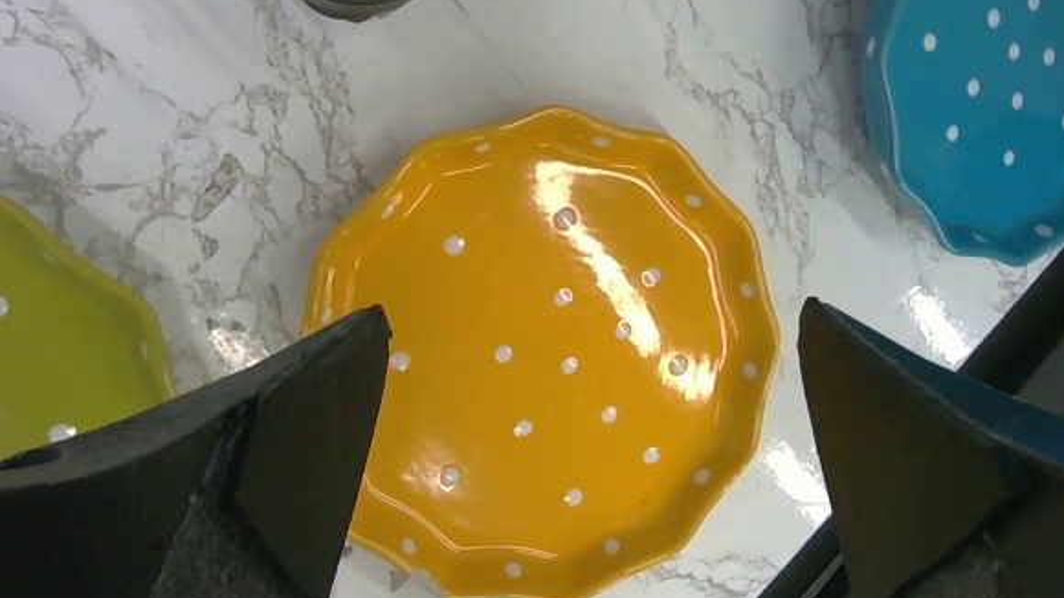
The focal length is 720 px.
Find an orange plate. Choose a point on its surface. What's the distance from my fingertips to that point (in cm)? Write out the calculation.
Where the fingertips would meet: at (589, 319), depth ~ 14.9 cm
Orange plate: at (551, 356), depth ~ 29.4 cm
Ahead = object depth - fingertip depth = 29.4 - 14.9 = 14.5 cm
Right of the fingertips ~ -1.7 cm
Down from the fingertips ~ 3.3 cm
Total distance = sqrt(ahead**2 + right**2 + down**2) = sqrt(14.5**2 + (-1.7)**2 + 3.3**2) = 15.0 cm
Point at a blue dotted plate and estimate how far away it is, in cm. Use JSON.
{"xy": [1019, 63], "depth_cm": 34.7}
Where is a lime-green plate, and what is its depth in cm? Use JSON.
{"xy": [55, 338], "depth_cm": 23.5}
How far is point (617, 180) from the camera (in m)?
0.30
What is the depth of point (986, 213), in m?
0.35
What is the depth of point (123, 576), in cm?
6.7
